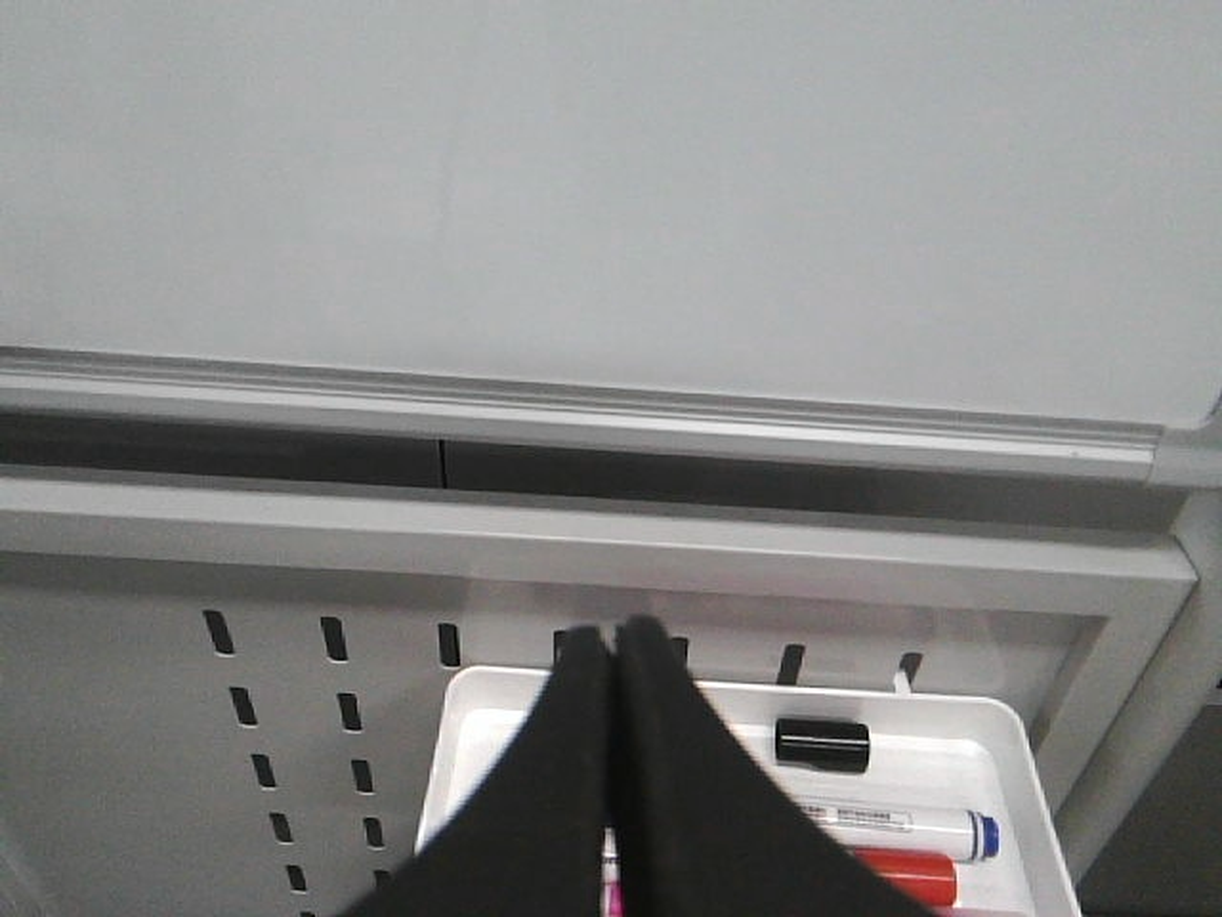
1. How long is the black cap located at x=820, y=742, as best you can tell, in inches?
roughly 1.3 in
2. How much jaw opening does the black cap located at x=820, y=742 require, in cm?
roughly 1.9 cm
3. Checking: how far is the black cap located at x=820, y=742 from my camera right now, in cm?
roughly 33.2 cm
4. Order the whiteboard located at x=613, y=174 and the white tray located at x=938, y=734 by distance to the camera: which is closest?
the whiteboard
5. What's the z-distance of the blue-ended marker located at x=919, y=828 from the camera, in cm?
roughly 30.5 cm
